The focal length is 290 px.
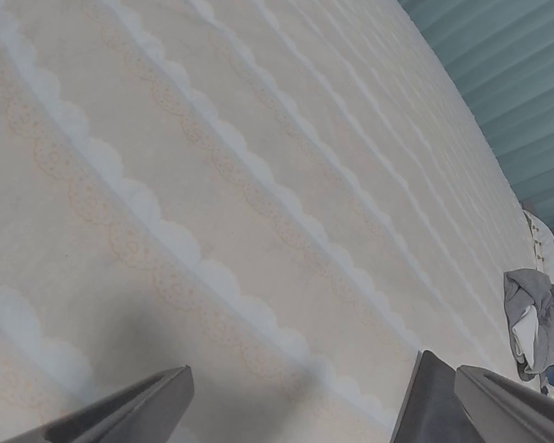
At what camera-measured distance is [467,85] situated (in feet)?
3.913

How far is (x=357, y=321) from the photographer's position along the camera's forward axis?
0.651 ft

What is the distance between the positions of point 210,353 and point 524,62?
5.505 feet

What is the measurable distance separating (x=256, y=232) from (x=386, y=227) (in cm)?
14.5

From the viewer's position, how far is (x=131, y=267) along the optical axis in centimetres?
12.8

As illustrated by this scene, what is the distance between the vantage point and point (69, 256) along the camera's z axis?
11.3 centimetres

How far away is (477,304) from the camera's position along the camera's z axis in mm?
350

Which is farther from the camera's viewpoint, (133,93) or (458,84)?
(458,84)

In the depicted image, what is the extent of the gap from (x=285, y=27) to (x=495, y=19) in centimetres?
139.8

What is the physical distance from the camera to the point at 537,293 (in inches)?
17.24

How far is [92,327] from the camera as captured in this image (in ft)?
0.355

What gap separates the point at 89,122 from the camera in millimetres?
137

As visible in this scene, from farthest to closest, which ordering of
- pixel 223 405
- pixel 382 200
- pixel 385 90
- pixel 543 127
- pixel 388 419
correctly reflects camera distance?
pixel 543 127 > pixel 385 90 > pixel 382 200 > pixel 388 419 > pixel 223 405

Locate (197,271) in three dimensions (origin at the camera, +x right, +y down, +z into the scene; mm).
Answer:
(-41, 25, 146)

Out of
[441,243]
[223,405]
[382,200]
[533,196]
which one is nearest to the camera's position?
[223,405]

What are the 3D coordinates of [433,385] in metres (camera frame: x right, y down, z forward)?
(0.133, 0.144, 0.204)

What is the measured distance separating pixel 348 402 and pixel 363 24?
0.585 metres

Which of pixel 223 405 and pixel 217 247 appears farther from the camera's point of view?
pixel 217 247

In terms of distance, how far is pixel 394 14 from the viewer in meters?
0.738

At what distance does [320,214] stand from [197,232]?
97mm

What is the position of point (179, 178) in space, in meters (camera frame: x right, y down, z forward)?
(-0.055, -0.024, 0.159)

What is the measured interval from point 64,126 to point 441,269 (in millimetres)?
371
